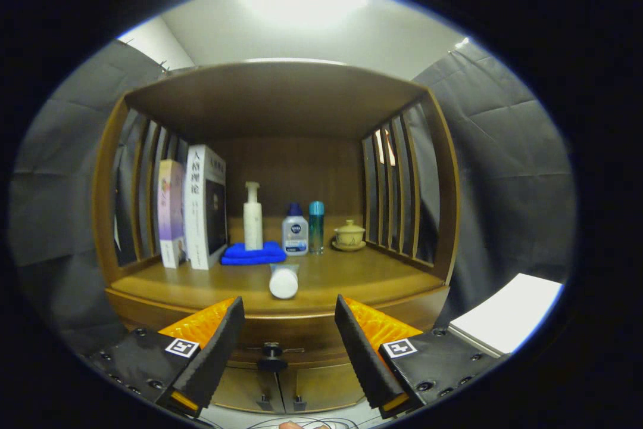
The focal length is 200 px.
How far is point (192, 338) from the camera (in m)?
0.08
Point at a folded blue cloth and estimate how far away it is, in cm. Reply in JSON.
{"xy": [253, 254], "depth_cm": 37.5}
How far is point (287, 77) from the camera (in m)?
0.22
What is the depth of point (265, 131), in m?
0.47
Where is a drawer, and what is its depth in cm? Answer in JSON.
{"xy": [290, 351], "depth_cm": 19.3}
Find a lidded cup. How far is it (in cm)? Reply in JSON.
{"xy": [349, 234], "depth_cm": 45.2}
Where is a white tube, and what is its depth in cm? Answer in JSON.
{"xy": [283, 282], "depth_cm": 22.6}
